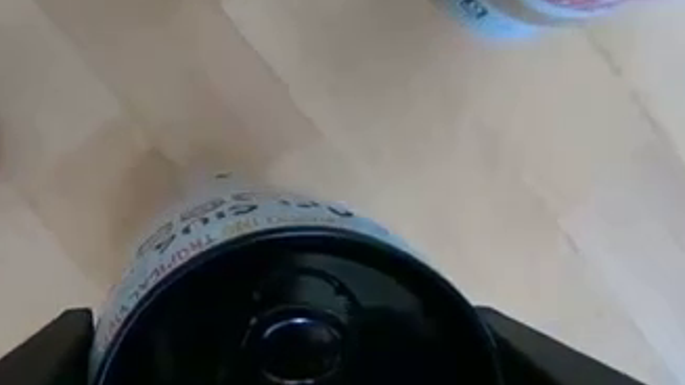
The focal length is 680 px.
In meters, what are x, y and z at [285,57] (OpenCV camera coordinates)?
(-0.020, -0.046, 0.236)

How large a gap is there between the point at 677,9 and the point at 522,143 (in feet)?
0.225

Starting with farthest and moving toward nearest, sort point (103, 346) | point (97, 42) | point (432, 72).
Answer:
1. point (432, 72)
2. point (97, 42)
3. point (103, 346)

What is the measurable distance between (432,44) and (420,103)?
2.0 centimetres

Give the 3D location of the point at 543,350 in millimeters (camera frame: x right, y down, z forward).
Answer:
(26, 21, 94)

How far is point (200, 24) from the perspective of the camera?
0.753 feet

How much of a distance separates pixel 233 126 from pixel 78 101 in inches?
2.12

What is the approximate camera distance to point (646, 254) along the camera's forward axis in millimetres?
266

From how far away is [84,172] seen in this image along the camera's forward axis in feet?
0.742

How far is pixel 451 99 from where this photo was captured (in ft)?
0.812

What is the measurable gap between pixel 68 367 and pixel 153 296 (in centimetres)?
1.3

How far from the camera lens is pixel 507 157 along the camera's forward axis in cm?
25.3

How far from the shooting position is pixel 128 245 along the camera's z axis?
23.0 centimetres

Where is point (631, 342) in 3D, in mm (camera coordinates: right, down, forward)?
(103, 55, 268)

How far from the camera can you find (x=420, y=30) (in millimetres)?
243

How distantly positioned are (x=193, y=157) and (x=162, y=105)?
0.068 feet

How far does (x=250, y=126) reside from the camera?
235 millimetres

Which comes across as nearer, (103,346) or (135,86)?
(103,346)

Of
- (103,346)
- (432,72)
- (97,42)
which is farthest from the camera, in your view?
(432,72)

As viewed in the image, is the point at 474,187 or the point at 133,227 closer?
the point at 133,227

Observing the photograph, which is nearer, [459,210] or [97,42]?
[97,42]

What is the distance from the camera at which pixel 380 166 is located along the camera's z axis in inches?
9.65

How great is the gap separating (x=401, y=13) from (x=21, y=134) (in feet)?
0.447
